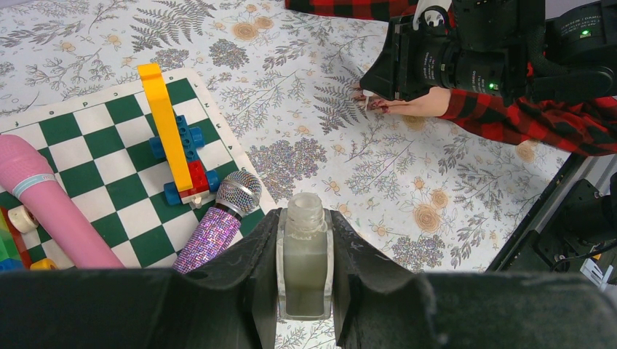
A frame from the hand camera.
> Taking depth into account, what's the distance between the point at (x=257, y=211) and the point at (x=130, y=177)? Round it.
16 centimetres.
> Estimate, in the real 3D scene, the distance from the point at (x=220, y=115) to the point at (x=509, y=146). Round it.
50 centimetres.
> Range to the point at (x=220, y=115)? Round it.
44 centimetres.
